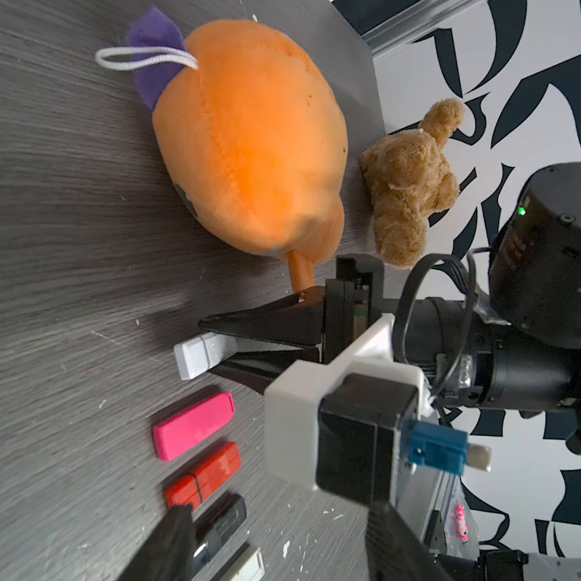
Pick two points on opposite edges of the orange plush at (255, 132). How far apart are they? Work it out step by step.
Real span ≈ 9.4 cm
Endpoints: (174, 183), (329, 86)
Apparent span = √((329 − 174)² + (183 − 86)²) = 183 px
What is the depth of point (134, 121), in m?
0.212
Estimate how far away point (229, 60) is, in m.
0.170
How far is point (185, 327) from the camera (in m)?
0.225
